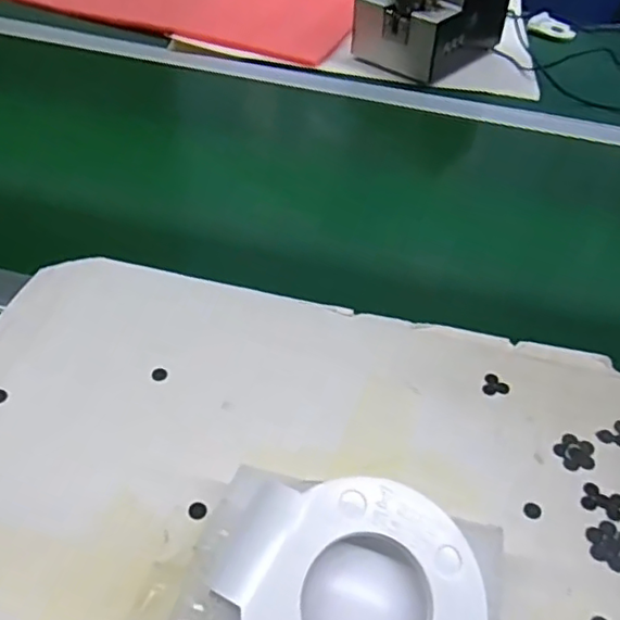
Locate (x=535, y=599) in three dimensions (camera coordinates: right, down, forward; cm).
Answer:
(12.3, 15.7, 34.4)

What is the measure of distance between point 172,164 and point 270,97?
0.824ft

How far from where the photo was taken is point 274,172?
4.458ft

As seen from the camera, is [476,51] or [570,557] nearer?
[570,557]

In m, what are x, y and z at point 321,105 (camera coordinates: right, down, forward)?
(0.024, -0.406, 1.281)

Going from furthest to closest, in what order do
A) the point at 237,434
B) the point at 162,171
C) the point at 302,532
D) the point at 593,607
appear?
the point at 162,171, the point at 237,434, the point at 593,607, the point at 302,532

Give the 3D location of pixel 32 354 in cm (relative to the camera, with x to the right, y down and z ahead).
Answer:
(-19.2, 3.1, 44.9)

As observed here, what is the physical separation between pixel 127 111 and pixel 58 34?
42.8 centimetres

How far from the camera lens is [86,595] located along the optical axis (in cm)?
33.5

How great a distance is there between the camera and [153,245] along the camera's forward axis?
55.33 inches

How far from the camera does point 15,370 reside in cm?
44.0

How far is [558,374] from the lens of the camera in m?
0.457

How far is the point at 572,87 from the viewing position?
831 millimetres

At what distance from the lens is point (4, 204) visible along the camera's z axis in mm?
1511

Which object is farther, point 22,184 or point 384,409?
point 22,184

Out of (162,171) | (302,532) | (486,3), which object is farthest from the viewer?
(162,171)

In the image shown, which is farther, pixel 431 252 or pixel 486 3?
pixel 431 252

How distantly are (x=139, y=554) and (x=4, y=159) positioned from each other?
1305mm

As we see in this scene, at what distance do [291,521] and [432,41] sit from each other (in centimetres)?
68.8

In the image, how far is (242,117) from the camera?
1.309 metres

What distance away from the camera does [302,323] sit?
0.477m

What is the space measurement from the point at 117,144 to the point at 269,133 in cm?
31.2

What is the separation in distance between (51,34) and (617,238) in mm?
1246
